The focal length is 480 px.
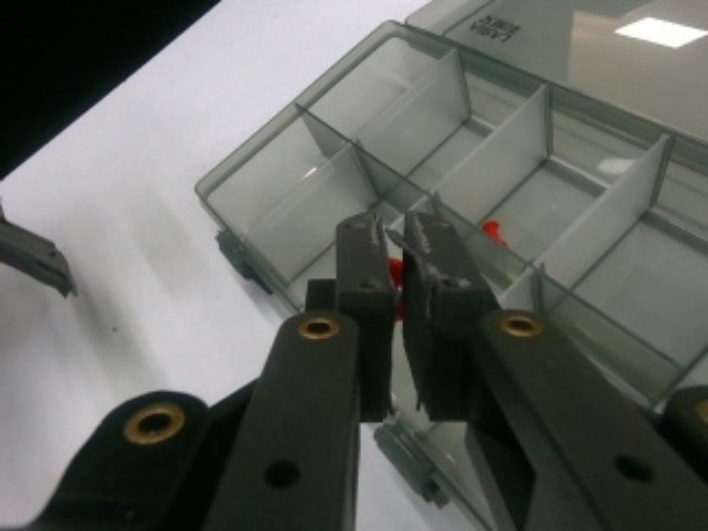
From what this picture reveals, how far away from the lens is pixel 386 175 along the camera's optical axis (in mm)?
200

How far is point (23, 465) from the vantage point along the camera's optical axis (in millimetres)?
238

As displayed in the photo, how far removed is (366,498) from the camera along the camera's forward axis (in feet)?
0.57

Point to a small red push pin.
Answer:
[394,273]

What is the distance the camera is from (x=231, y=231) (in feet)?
0.67

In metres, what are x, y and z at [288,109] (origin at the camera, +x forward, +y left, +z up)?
(0.233, 0.032, 0.076)

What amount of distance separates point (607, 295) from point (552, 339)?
0.409ft

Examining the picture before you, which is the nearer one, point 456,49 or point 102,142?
point 456,49

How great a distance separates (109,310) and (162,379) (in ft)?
0.21

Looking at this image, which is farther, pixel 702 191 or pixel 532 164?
pixel 532 164

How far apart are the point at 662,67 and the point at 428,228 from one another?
0.19 m

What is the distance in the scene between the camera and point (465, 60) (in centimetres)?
21.4

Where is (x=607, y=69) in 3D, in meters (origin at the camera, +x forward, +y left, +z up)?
(0.229, -0.122, 0.094)

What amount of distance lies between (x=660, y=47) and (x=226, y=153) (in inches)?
9.44

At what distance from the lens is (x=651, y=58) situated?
0.22m

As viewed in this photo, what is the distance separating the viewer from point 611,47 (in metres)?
0.23

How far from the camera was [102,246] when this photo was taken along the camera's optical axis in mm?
300

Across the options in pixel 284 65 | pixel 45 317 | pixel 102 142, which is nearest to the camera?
pixel 45 317
